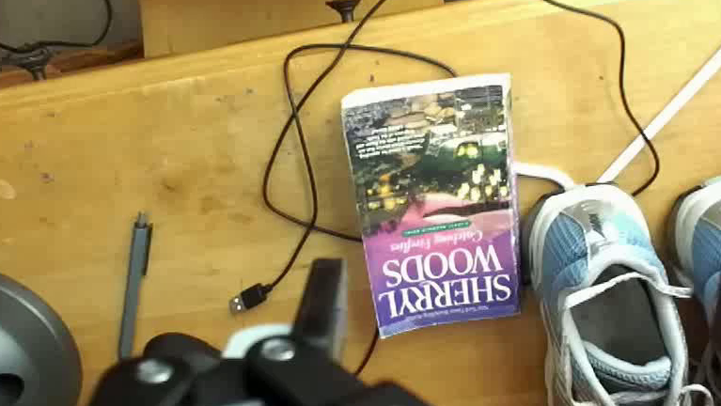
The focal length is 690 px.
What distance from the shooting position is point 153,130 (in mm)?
505

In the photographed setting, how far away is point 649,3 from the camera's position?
436 millimetres

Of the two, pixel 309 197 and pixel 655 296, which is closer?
pixel 655 296

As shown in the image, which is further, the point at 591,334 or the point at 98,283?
the point at 98,283

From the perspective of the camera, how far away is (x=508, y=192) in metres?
0.455

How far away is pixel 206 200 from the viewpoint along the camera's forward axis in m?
0.520

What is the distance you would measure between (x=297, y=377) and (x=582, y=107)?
40.2cm

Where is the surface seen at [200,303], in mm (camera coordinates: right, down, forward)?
(-126, 79, 553)

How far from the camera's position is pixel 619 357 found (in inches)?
17.17

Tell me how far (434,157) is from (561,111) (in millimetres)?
98

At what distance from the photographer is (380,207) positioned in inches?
17.99

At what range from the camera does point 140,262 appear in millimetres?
537

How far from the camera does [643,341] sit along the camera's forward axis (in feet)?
1.425

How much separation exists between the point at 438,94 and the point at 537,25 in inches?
3.31

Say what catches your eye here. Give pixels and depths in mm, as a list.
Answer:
- USB plug (250, 298): 536 mm
- paperback book (434, 197): 457 mm

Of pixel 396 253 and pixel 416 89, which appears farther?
pixel 396 253

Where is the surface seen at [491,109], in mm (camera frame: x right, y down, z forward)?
(84, -60, 437)

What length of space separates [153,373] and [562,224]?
366 mm
